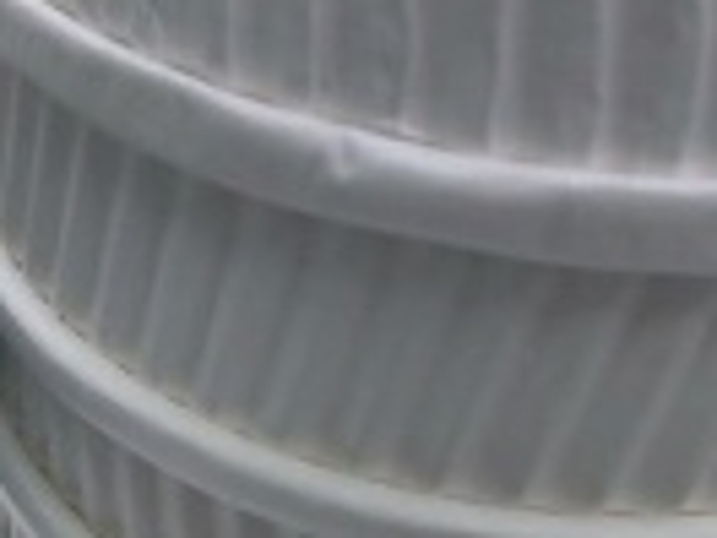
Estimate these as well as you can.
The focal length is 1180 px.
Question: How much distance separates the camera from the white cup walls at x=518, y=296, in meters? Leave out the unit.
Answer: 0.050

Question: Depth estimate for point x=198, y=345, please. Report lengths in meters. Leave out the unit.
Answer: 0.056

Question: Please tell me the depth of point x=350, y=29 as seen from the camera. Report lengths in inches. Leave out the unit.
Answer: 1.8

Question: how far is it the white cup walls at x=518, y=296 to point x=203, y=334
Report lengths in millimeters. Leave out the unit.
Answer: 15

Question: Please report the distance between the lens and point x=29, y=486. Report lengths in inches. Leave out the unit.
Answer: 2.7

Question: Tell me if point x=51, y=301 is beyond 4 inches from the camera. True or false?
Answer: false

